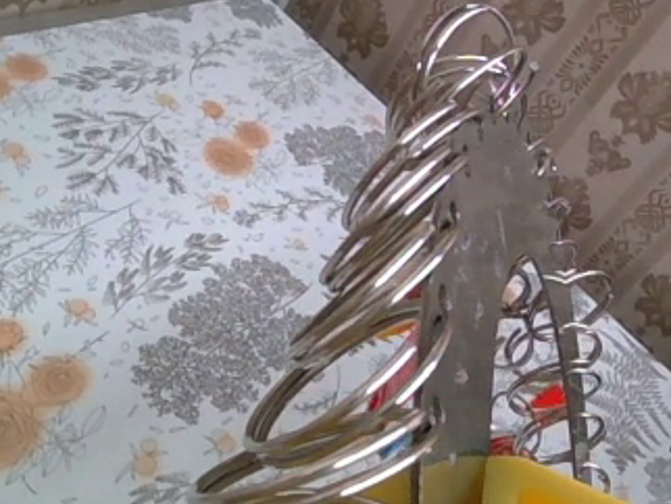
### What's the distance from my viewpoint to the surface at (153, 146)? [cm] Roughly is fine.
I'd say 63 cm.

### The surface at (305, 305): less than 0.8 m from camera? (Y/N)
Y

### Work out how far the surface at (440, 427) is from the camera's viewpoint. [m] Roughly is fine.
0.08 m, roughly.

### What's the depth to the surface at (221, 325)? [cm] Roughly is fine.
Close to 55 cm.

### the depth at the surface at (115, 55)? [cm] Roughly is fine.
68 cm.

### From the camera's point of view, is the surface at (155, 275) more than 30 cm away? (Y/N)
Y

